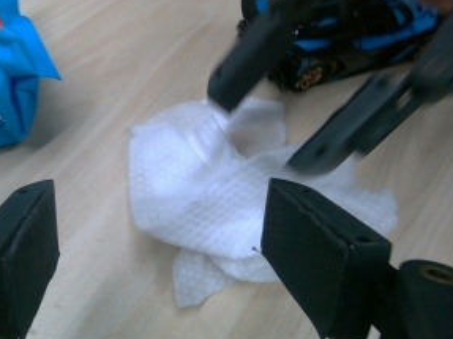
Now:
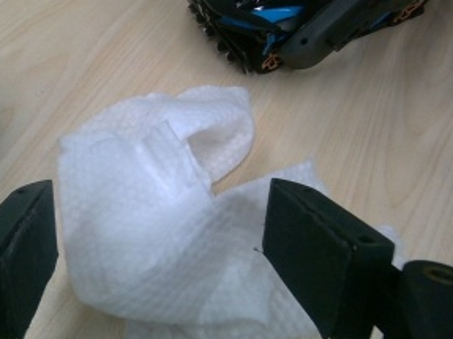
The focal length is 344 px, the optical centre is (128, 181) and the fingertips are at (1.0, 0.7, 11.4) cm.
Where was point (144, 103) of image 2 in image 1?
[198, 106]
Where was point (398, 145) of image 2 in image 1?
[409, 159]
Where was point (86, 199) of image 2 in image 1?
[148, 169]
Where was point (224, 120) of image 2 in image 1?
[263, 123]
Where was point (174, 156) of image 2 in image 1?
[218, 143]
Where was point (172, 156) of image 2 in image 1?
[216, 143]
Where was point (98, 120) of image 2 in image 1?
[161, 116]
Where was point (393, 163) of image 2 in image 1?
[404, 172]
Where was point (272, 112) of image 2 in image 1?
[302, 122]
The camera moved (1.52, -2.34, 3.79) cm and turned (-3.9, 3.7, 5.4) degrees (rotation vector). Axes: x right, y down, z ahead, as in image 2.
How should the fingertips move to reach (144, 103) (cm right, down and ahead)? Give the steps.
Same point in image 1: (198, 106)
Lens distortion: small
Corrected for the turn = (198, 106) rotated by (3.9, -3.7, -5.4) degrees = (168, 77)
Shift in y = 77 - 103 = -26 px
Pixels from centre = 77 - 181 = -104 px
Depth = (focal length * move down - pixels from centre * move ahead) / shift = (344 * (-2.34) - (-104) * 3.79) / (-26) = (-804.96 - (-394.16)) / (-26) = -410.8 / (-26) = 15.8 cm
Right of the camera = (x - centre x) * depth / focal length = (144 - 128) * 15.8 / 344 = 0.7 cm
Down from the camera = (y - centre y) * depth / focal length = (103 - 181) * 15.8 / 344 = -3.6 cm
Offset = (right, down, depth) - fingertips = (0.7, -3.6, 15.8) - (1.0, 0.7, 11.4) = (-0.3, -4.3, 4.4) cm
Between the fingers? no
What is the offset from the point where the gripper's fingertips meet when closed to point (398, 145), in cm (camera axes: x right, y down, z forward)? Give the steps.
Same point in image 1: (409, 159)
Lens distortion: small
Corrected for the turn = (409, 159) rotated by (3.9, -3.7, -5.4) degrees = (372, 113)
Shift in y = 113 - 145 = -32 px
Pixels from centre = 113 - 181 = -68 px
Depth = (focal length * move down - pixels from centre * move ahead) / shift = (344 * (-2.34) - (-68) * 3.79) / (-32) = (-804.96 - (-257.72)) / (-32) = -547.24 / (-32) = 17.1 cm
Right of the camera ~ 13.6 cm
Down from the camera ~ -1.8 cm
Offset = (right, down, depth) - fingertips = (13.6, -1.8, 17.1) - (1.0, 0.7, 11.4) = (12.6, -2.5, 5.7) cm
Between the fingers? no
